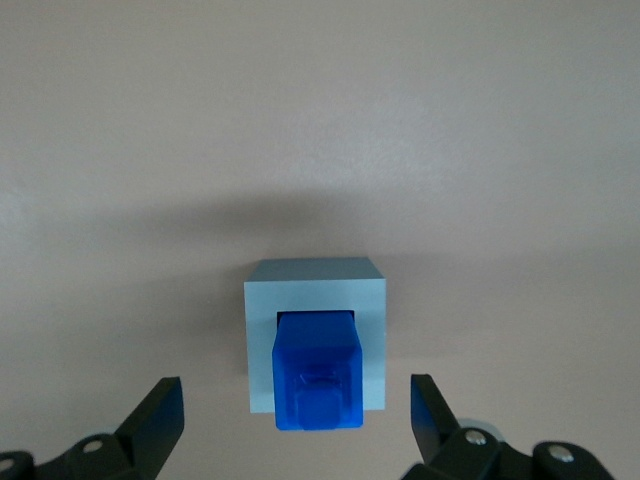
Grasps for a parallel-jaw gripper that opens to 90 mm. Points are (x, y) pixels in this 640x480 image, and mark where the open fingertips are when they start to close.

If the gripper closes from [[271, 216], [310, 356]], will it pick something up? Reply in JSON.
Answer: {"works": false, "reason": "finger_hits_object"}

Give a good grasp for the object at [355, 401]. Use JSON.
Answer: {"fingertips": [[240, 385], [393, 383]]}

